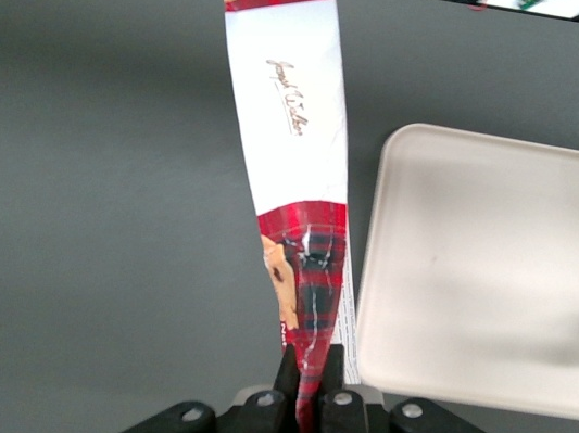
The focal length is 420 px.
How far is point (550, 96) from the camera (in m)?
0.427
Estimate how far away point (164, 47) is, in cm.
41.5
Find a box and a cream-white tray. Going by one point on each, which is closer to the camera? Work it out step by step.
Box: at (296, 177), depth ≈ 13.0 cm
Cream-white tray: at (480, 264), depth ≈ 42.6 cm
Comparison: 13.0 < 42.6
Closer to the camera: box
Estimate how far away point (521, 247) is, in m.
0.427
